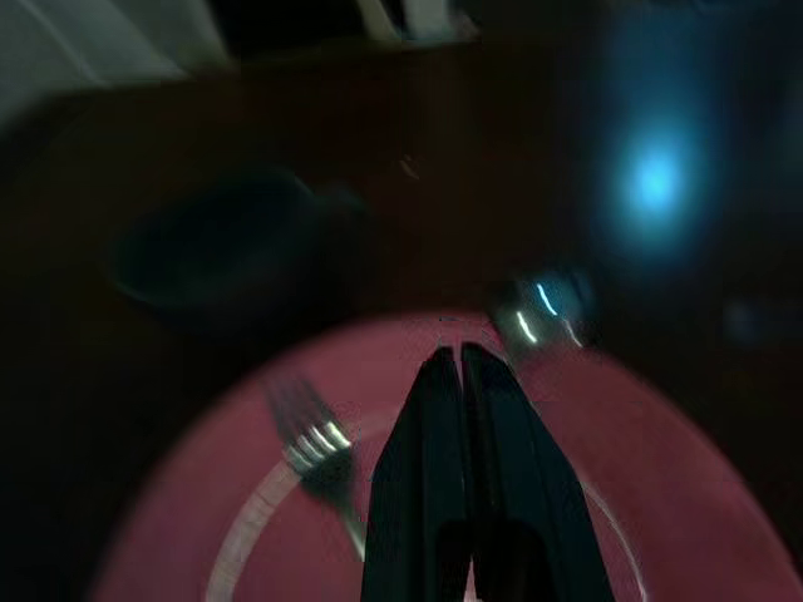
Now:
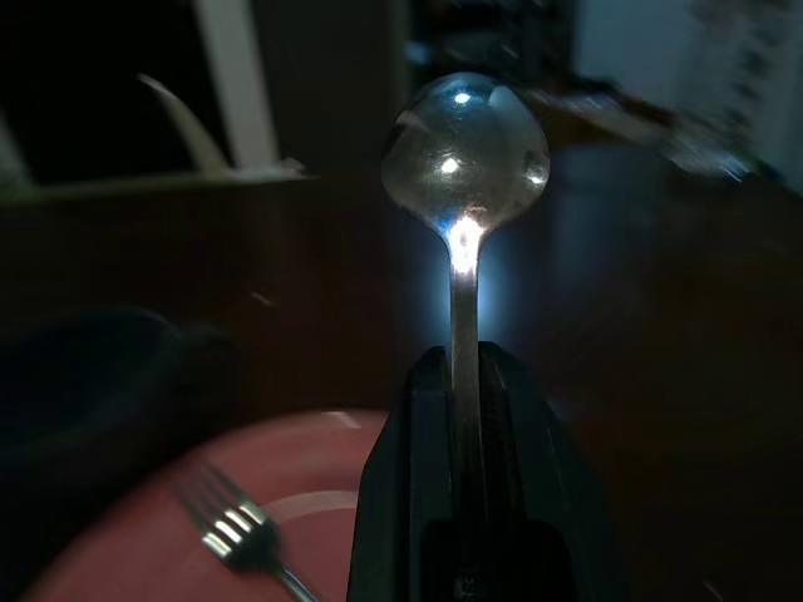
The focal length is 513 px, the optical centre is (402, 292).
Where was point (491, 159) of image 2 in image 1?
moved
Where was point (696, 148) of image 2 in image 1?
out of view
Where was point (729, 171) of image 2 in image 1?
out of view
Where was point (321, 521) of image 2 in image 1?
hidden
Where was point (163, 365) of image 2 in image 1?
[297, 232]
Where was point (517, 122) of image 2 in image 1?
moved
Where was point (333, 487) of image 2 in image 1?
hidden
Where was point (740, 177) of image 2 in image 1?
out of view
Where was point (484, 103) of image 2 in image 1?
moved
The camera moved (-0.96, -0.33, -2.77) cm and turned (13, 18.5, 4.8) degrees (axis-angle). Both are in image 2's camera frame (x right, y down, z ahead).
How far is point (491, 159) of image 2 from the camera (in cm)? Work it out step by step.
In image 1: it moved, so can't triangulate
Depth by eye ≈ 12.2 cm
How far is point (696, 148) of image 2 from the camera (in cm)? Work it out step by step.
In image 1: out of view, so can't triangulate
Depth by eye ≈ 57.5 cm
